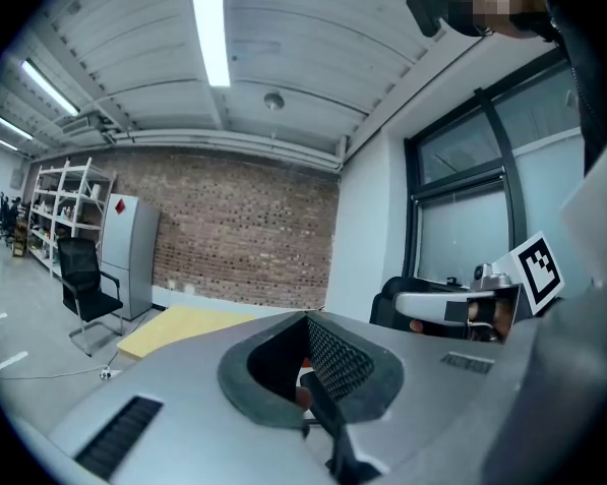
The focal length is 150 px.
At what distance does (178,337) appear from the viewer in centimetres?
53.9

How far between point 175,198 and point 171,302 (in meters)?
1.481

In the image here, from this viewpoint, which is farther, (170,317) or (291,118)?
(291,118)

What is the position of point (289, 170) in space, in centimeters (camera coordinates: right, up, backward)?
(-21.4, 108.3, -216.3)

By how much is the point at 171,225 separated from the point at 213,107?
1614 millimetres

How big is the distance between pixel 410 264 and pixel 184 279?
2677mm

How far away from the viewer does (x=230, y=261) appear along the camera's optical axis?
1.960 m

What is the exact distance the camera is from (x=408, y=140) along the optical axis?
1.297 m

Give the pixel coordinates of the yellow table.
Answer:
(179, 324)

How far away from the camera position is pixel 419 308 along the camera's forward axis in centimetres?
12.6

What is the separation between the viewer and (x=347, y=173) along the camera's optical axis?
2139mm

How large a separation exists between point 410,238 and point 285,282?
163.6 cm

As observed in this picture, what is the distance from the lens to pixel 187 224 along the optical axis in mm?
1815

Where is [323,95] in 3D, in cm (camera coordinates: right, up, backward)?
(21.5, 156.0, -123.1)

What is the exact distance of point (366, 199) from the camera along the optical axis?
5.222 ft

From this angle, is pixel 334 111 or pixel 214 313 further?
pixel 334 111

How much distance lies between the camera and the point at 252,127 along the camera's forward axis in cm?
183.9

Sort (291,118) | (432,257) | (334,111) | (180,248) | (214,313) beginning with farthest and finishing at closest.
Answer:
(180,248), (291,118), (334,111), (432,257), (214,313)
